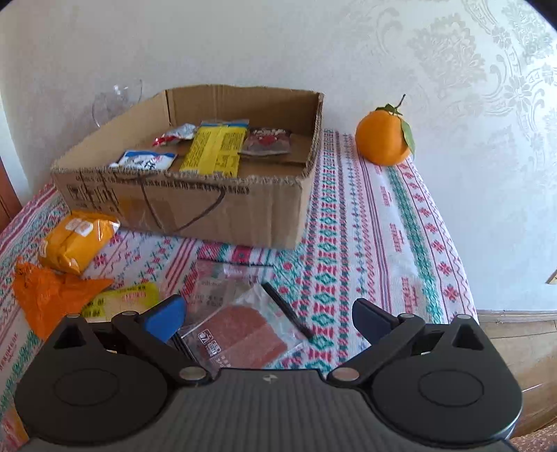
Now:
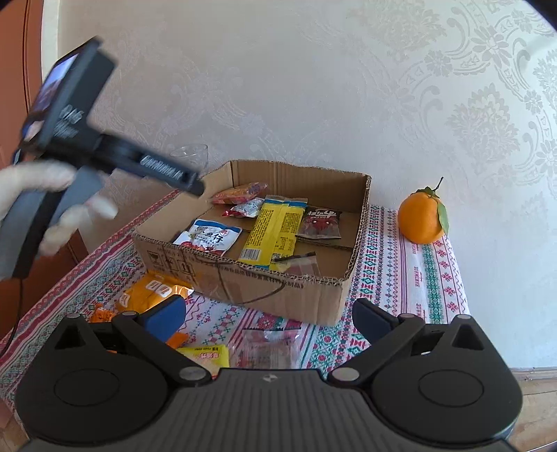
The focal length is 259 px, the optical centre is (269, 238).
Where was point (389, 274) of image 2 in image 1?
[352, 193]
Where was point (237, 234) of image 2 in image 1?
[172, 159]
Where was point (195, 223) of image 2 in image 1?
[125, 155]
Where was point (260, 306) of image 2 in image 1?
[199, 232]
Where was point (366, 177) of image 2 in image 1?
[318, 95]
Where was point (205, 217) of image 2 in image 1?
[136, 148]
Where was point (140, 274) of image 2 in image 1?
[64, 218]
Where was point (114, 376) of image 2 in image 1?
on the gripper
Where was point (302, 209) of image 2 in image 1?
[244, 128]
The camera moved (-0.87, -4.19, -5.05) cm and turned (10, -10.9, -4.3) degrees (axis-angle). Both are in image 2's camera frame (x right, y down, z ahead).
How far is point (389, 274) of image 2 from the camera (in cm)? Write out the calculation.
Same point in image 1: (352, 193)
Lens distortion: too large to triangulate
Depth by eye ≈ 31.4 cm
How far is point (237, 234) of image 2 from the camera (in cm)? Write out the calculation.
Same point in image 1: (172, 159)
Lens distortion: too large to triangulate
Depth by eye ≈ 36.2 cm
